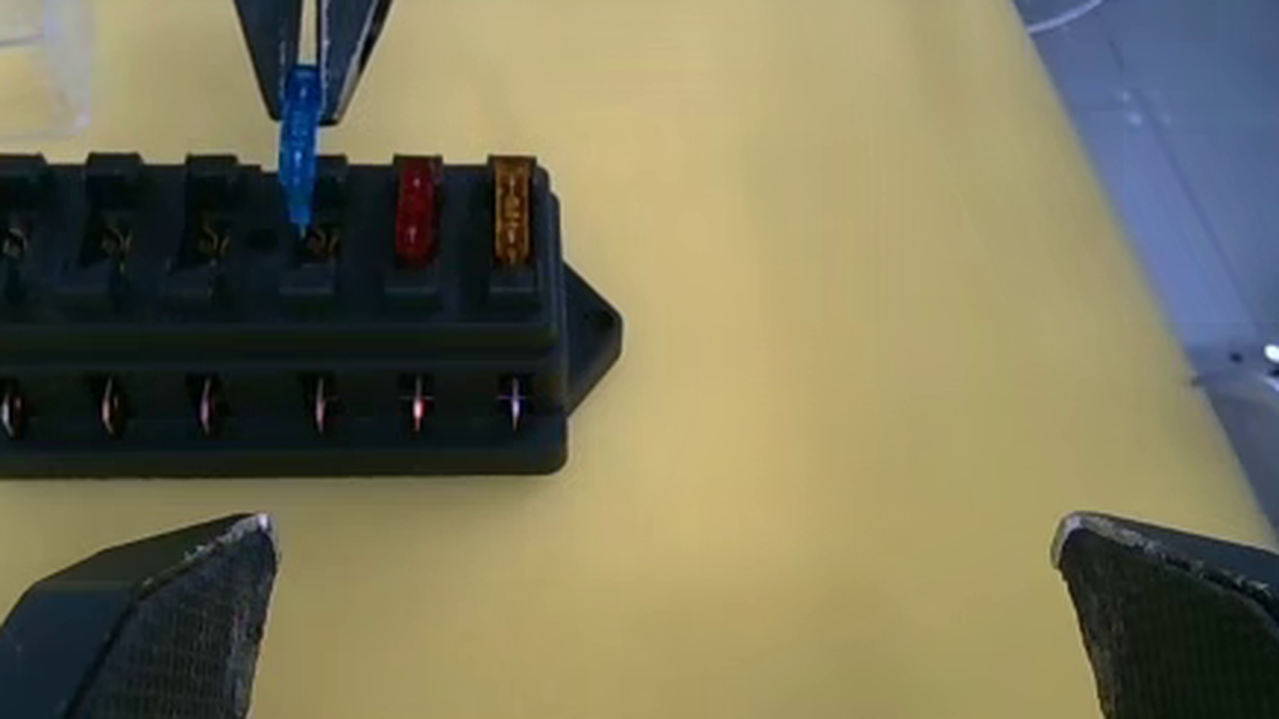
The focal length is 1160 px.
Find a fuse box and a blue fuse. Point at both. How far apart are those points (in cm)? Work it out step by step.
Fuse box: at (145, 324), depth ≈ 16.6 cm
Blue fuse: at (303, 80), depth ≈ 15.1 cm
Difference in the image plane ≈ 4.0 cm
Depth difference = 16.6 - 15.1 = 1.5 cm
Distance = sqrt(difference in the image plane^2 + depth difference^2) = sqrt(4.0^2 + 1.5^2) = 4.3 cm
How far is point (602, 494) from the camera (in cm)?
18.8
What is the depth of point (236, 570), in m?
0.094
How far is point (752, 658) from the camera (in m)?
0.171
